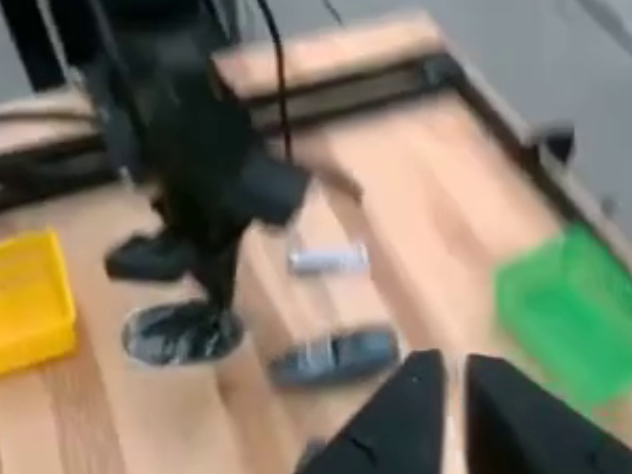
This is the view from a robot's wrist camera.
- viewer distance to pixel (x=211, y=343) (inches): 22.4
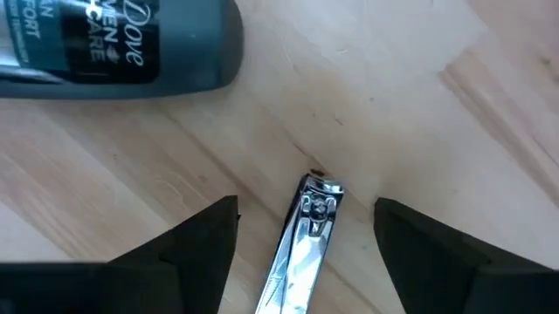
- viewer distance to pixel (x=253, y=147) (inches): 3.9
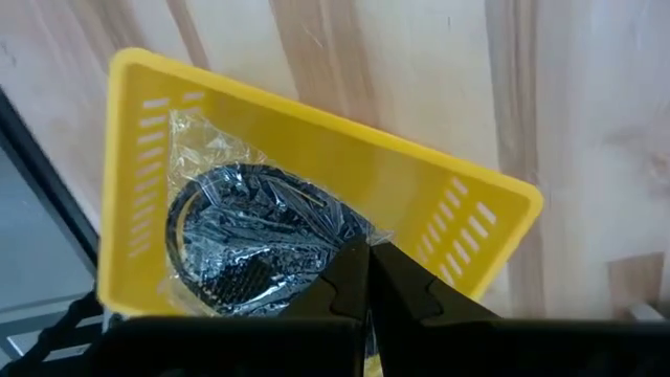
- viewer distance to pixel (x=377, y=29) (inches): 5.9
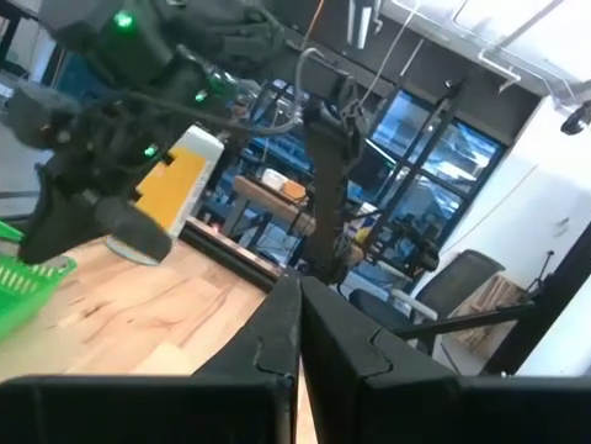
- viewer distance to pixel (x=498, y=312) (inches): 28.1
